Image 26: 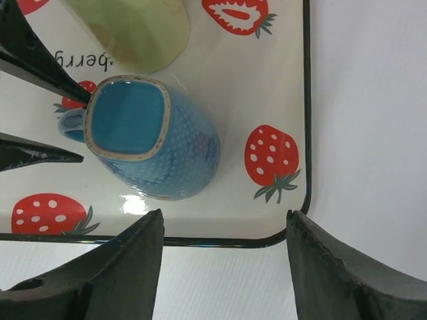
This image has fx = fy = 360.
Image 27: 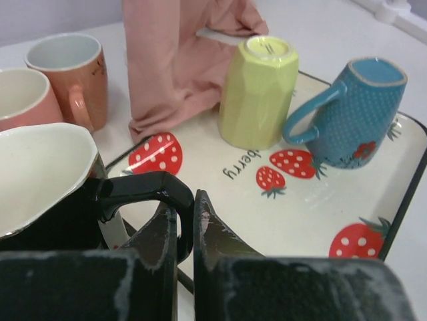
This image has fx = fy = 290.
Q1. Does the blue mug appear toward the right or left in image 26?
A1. left

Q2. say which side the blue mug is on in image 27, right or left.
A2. right

